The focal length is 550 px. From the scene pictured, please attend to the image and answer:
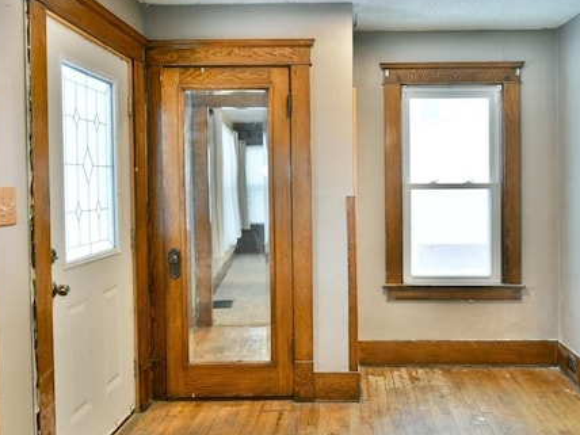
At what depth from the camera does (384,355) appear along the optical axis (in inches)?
154

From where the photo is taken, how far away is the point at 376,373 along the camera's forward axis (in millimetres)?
3790

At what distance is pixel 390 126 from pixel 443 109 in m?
0.41

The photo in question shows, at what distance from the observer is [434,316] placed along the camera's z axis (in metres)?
3.89

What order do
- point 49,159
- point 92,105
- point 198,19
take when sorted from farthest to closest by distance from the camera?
point 198,19 > point 92,105 > point 49,159

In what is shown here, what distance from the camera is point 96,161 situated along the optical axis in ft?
9.34

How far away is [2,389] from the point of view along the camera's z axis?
202 cm

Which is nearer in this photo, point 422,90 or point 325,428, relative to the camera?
point 325,428

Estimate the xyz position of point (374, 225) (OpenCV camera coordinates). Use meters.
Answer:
(0.61, 0.06, 3.92)

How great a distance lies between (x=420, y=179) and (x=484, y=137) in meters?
0.55

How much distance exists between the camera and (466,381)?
11.7 ft

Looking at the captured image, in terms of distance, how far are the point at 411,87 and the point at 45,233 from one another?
261cm

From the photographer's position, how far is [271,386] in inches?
132

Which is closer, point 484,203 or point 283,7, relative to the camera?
point 283,7

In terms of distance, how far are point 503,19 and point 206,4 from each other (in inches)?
75.2

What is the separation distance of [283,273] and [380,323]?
40.1 inches

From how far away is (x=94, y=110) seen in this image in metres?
2.82

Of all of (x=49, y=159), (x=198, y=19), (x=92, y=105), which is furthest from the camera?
(x=198, y=19)

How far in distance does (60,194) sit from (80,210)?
0.82ft

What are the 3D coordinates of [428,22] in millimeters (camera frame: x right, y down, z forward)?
(925, -1298, 3580)

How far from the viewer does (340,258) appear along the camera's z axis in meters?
3.28

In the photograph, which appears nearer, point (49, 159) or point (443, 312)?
point (49, 159)

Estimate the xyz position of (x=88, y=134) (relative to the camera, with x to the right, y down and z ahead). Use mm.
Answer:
(-979, -405, 2760)
